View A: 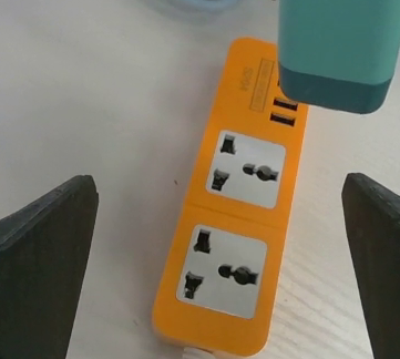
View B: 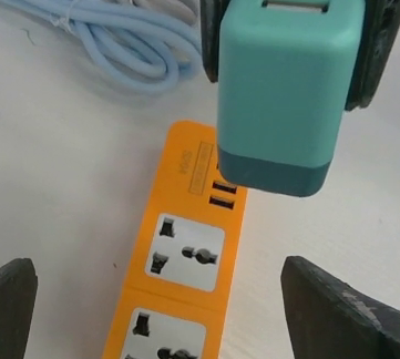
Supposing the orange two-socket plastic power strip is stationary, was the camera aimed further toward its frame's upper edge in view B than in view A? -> yes
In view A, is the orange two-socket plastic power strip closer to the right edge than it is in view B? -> yes
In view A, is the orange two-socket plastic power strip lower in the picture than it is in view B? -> no
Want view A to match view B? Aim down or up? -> up
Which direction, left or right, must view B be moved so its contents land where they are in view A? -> right
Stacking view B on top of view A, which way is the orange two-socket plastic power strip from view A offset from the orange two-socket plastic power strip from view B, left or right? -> right
